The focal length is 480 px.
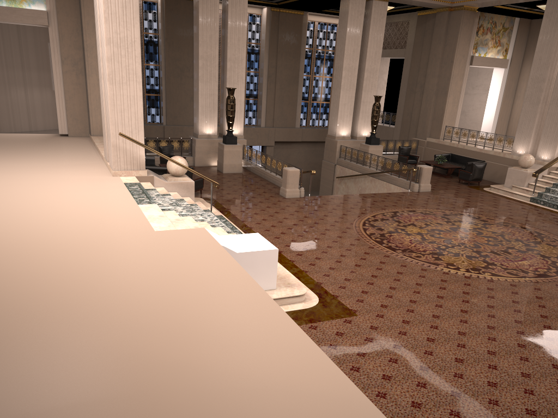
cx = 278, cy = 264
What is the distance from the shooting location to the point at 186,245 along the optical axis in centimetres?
669

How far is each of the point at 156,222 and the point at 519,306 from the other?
6027 millimetres

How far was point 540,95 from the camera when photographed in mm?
16418

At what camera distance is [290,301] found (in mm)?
7373

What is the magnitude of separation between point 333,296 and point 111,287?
3.65m

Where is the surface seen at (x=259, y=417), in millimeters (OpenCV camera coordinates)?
(-142, 1096, 3433)

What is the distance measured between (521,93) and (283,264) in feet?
63.9

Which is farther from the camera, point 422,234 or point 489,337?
point 422,234

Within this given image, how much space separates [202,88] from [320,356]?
14786 millimetres

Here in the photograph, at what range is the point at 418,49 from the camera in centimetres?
2180

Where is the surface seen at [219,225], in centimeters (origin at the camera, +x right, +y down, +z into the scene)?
(-117, -75, 941)

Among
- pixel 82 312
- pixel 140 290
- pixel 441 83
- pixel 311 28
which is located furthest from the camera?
pixel 311 28

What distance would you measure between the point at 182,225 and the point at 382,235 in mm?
4996

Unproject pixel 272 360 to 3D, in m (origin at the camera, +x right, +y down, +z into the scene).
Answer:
(-0.06, 0.83, 4.13)

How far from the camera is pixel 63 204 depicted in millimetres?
8215

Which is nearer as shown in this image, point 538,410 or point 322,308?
point 538,410

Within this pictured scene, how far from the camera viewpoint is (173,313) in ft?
15.8

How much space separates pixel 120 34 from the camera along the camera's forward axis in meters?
9.64

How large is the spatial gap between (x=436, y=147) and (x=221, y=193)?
38.0 feet

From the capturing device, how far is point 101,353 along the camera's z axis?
13.3 feet

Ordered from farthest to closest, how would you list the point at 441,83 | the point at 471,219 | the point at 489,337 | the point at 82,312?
the point at 441,83 > the point at 471,219 > the point at 489,337 > the point at 82,312

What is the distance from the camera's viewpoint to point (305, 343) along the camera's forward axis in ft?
14.5

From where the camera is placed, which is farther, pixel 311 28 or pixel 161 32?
pixel 311 28
